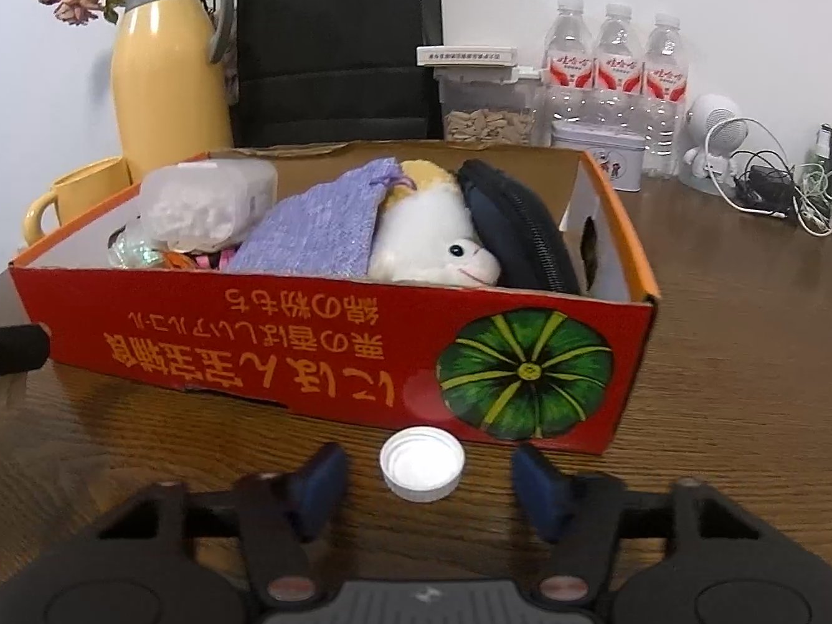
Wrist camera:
Input: If they were exactly equal in size, which would fill more of the frame: the purple pouch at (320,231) or the white cap at (420,459)?
A. the white cap
B. the purple pouch
Output: A.
Input: In a camera coordinate system whose z axis points into the scene, would the purple pouch sit at a lower z than the white cap at (420,459)?
A. yes
B. no
Output: B.
